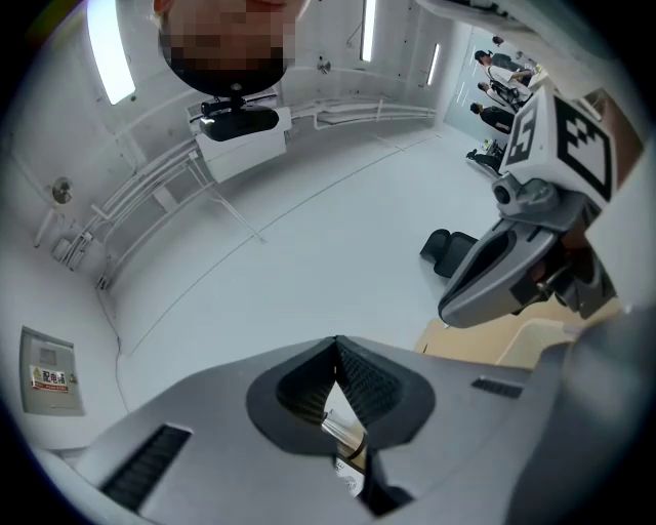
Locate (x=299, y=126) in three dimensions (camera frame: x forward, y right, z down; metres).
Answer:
(1.733, -0.417, -1.876)

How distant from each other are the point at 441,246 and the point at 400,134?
2726 millimetres

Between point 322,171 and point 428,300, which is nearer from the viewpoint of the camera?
point 428,300

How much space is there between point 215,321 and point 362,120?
291.9 cm

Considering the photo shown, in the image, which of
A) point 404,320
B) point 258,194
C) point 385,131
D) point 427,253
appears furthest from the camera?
point 385,131

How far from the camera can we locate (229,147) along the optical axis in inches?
42.51

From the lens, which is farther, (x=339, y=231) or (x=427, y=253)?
(x=339, y=231)

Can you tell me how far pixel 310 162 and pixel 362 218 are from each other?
1091 mm

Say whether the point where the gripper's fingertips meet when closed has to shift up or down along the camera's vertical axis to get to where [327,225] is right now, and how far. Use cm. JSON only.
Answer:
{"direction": "up", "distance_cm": 34.3}

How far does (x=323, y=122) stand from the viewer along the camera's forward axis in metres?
1.576

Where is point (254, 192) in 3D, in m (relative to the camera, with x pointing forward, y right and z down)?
(1.430, -0.774, -0.714)

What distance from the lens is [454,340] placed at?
20.54 inches

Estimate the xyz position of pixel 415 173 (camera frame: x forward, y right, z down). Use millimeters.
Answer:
(1651, 1078, -1102)

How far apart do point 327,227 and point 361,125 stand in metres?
2.832

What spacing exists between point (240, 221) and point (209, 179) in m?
0.795

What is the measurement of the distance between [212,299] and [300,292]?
2.076ft

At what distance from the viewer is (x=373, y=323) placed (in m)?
0.860

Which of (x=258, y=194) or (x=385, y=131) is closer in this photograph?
(x=258, y=194)

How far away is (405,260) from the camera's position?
41.80 inches

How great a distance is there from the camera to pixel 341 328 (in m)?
0.848

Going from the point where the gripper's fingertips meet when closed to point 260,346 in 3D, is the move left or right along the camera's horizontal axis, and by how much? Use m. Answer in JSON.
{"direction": "left", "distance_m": 0.408}

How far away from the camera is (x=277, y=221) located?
122.8 cm

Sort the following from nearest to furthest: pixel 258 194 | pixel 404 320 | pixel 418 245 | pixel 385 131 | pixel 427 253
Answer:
pixel 404 320 → pixel 427 253 → pixel 418 245 → pixel 258 194 → pixel 385 131

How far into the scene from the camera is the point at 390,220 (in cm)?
124.5

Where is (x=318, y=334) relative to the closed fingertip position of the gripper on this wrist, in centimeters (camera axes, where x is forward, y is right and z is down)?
(72.0, -7.4, 36.6)

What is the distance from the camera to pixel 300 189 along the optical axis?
1.434 metres

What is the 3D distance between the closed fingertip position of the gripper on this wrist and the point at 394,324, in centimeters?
89.6
